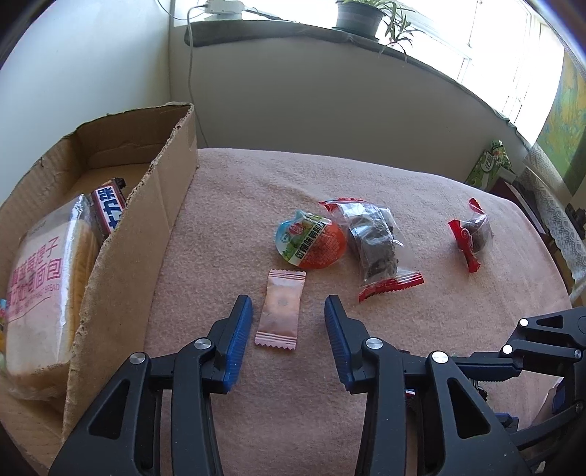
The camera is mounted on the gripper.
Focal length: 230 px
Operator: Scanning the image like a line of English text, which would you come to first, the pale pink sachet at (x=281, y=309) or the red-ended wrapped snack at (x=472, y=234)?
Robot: The pale pink sachet
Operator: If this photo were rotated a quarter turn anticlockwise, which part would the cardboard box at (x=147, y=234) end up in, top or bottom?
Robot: Bottom
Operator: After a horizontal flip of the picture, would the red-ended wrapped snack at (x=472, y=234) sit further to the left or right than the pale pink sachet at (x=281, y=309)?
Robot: Left
